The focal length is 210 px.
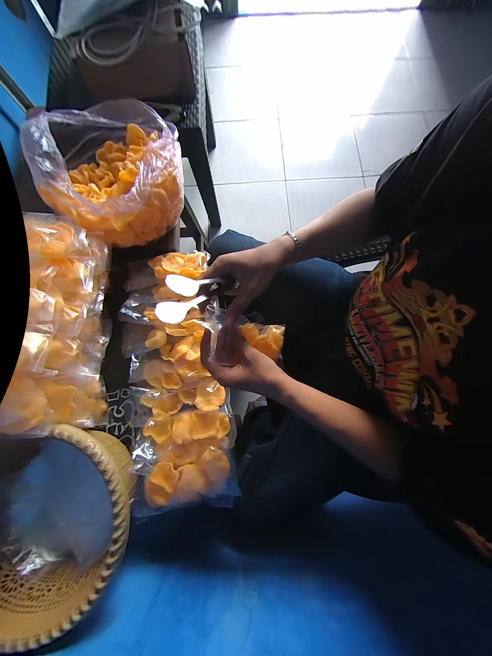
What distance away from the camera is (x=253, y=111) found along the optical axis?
124.1 centimetres

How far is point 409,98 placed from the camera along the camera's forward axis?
1096 mm

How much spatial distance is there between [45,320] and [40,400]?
11.3 centimetres

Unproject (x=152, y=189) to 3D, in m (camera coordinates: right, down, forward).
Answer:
(-0.185, -0.275, 0.412)

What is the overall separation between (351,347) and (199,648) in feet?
1.517

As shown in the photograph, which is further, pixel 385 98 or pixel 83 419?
pixel 385 98

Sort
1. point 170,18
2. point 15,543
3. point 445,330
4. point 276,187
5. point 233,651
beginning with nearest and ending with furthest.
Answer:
point 445,330
point 233,651
point 15,543
point 170,18
point 276,187

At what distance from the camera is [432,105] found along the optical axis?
1135 millimetres

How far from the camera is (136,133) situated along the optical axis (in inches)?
19.44

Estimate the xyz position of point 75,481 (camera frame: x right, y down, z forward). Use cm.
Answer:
(-30.5, 27.5, 37.2)

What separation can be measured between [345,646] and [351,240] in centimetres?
53.9

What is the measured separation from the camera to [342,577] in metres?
0.337

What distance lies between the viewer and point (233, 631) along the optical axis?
0.279 meters

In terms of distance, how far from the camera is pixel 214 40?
1.274 metres

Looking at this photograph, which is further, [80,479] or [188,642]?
[80,479]

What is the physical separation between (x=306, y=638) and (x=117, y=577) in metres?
0.307

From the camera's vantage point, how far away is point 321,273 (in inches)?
17.64

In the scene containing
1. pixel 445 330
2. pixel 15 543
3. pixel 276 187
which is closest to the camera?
pixel 445 330

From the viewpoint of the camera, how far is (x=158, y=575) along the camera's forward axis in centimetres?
35.5

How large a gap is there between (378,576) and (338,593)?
7.2 cm

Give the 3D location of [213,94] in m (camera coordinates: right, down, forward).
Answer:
(-0.185, -1.339, 1.191)

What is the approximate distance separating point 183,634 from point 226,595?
7.0cm
